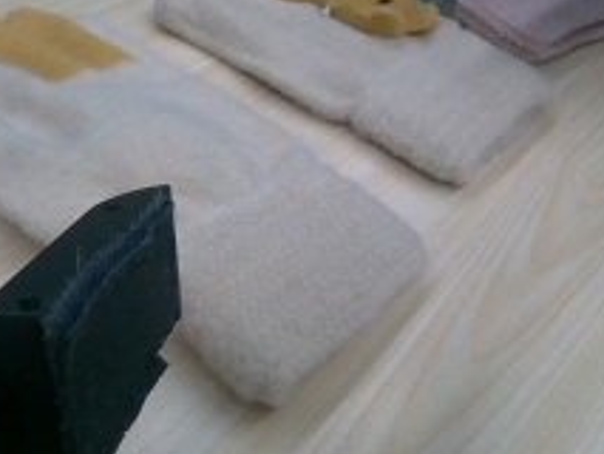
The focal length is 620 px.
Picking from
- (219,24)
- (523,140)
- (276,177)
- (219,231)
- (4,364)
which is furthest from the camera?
(219,24)

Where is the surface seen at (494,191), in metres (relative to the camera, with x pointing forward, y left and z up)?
(0.220, -0.071, 0.013)

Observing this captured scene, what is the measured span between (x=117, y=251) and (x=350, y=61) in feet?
0.610

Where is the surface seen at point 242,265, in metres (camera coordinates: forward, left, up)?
(0.170, 0.016, -0.010)

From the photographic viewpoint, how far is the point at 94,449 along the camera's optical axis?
7.8 cm

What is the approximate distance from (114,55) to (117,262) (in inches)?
7.28

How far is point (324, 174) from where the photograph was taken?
20.5 cm

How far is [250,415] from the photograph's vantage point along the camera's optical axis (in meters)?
0.165

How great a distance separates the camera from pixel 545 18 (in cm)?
26.6

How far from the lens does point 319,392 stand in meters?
0.170

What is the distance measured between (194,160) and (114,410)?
0.123 m

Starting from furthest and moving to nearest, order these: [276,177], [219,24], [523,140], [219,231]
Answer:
[219,24], [523,140], [276,177], [219,231]

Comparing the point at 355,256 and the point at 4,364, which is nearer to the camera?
the point at 4,364

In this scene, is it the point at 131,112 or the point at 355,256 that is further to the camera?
the point at 131,112

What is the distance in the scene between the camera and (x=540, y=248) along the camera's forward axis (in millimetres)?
204

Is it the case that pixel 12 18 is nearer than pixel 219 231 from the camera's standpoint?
No

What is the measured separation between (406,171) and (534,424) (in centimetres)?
9.8

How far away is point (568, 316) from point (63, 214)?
0.511 ft

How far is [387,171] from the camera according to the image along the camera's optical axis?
224 millimetres

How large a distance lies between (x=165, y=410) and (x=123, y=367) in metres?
0.088

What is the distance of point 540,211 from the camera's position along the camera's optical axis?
215 millimetres

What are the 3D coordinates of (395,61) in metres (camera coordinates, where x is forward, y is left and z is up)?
(0.248, -0.039, 0.069)

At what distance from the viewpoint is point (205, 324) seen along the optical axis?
0.158m
